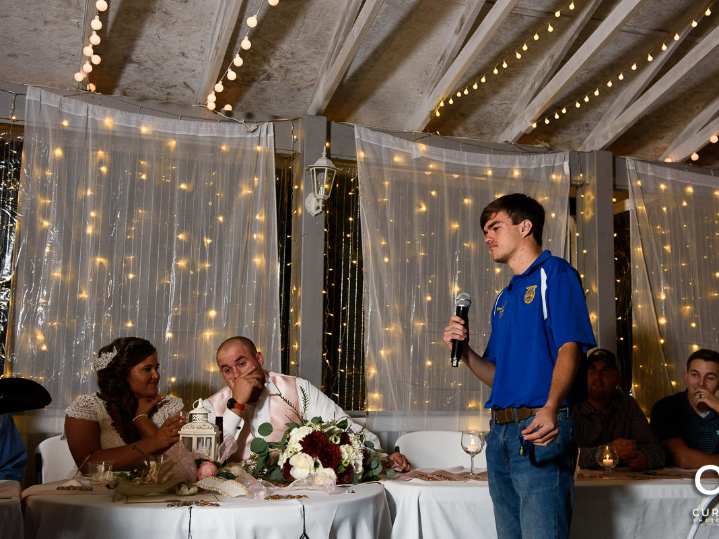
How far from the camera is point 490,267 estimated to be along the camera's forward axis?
4.97 m

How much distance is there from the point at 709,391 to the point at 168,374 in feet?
10.2

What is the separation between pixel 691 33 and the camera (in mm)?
4804

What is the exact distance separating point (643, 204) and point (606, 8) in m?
1.48

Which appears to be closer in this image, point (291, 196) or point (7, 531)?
point (7, 531)

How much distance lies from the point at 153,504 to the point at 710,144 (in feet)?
17.0

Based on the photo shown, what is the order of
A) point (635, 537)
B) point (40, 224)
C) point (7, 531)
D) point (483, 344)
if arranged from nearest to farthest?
point (7, 531), point (635, 537), point (40, 224), point (483, 344)

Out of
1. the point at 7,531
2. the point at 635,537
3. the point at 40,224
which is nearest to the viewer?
the point at 7,531

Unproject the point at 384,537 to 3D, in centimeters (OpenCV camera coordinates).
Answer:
(9, 96, 257)

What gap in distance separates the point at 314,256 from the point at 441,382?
3.87 feet

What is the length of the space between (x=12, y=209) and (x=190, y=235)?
1.08 metres

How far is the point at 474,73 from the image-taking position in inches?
192

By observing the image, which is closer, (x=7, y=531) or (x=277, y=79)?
(x=7, y=531)

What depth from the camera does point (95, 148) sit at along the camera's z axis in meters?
4.30

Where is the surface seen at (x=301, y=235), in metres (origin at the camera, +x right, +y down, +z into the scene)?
(-0.37, -0.21, 4.57)

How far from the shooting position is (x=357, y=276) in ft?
16.2

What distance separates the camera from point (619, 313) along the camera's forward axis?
5855mm

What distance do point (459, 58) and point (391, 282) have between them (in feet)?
4.84

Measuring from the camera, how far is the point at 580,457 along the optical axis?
3.55 meters

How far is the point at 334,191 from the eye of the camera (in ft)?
16.6

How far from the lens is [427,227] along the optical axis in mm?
4867

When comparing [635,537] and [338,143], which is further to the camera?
[338,143]

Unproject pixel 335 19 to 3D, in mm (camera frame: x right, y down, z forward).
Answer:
(-145, -1514, 4365)
